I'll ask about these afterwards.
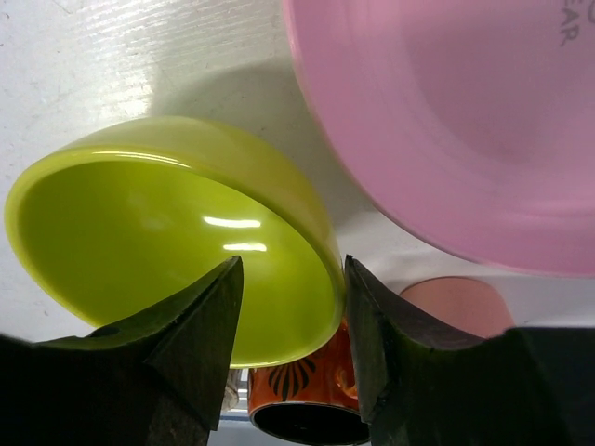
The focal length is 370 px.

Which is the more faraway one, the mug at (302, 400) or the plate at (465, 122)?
Farther: the mug
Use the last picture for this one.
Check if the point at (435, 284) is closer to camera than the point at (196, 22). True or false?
False.
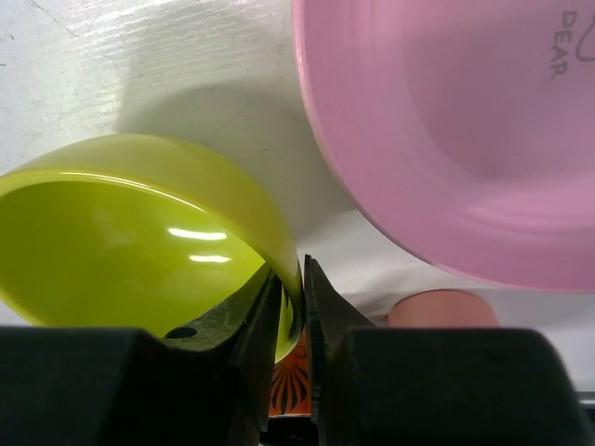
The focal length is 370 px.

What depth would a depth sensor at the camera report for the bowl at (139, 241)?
Approximately 16.7 cm.
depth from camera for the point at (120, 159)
Around 10.0 cm.
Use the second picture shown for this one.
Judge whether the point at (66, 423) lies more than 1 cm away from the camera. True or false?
True.
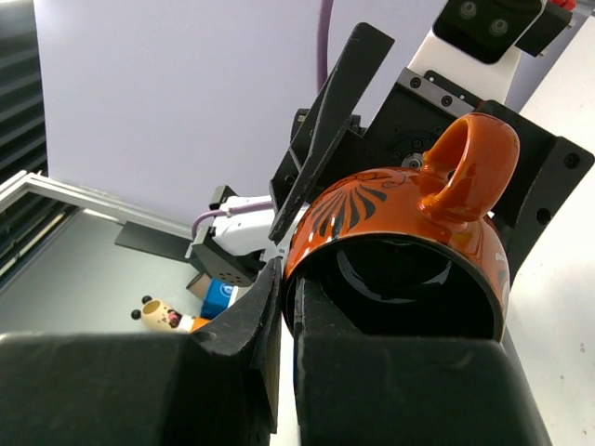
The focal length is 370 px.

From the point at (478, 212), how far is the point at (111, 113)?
About 81.3 cm.
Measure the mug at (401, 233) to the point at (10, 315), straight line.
Roughly 387.9 cm.
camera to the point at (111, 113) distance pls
Roughly 74.5 cm from the viewpoint.
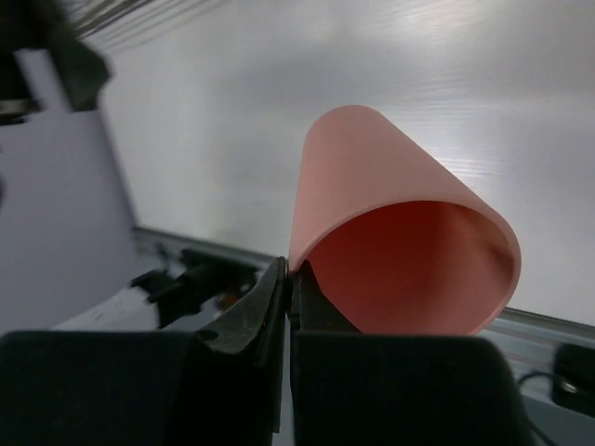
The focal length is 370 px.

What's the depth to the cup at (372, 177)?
Looks like 12.5 cm.
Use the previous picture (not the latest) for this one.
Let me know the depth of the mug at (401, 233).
Its depth is about 10.5 cm.
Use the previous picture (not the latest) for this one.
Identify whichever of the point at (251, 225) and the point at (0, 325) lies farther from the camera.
It would be the point at (0, 325).
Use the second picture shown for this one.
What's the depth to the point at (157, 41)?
I'd say 12.2 cm.
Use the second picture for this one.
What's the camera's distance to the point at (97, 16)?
About 11.8 cm from the camera.
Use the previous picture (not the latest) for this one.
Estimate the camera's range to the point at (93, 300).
Its depth is about 323.1 cm.
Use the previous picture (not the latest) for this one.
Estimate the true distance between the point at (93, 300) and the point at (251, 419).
About 374.3 cm apart.
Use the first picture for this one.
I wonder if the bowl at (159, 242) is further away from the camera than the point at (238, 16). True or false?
True.
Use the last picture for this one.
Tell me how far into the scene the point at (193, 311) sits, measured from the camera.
57.6 cm or so.
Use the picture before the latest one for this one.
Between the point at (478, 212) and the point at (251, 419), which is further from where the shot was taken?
The point at (478, 212), by depth.
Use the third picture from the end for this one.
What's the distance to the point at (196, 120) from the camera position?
Around 14.0 cm.
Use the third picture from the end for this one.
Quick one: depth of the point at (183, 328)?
The camera is 7.7 cm from the point at (183, 328).
